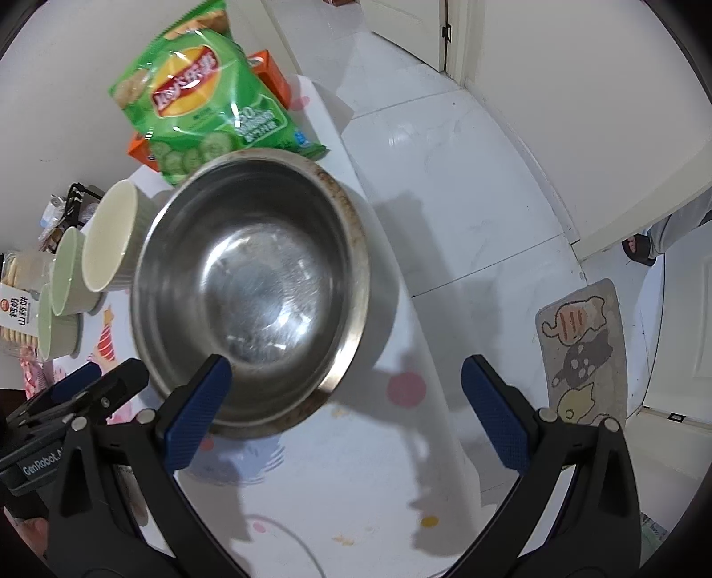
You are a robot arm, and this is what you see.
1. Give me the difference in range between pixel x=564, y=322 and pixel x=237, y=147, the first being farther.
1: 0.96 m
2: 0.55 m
2: 0.55 m
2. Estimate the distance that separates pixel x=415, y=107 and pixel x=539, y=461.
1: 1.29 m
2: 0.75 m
1: 1.29 m
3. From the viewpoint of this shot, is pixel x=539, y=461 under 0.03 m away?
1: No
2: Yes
1: No
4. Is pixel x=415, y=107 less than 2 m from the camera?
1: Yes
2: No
1: Yes
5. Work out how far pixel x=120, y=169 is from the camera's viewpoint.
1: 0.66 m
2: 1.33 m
1: 0.66 m
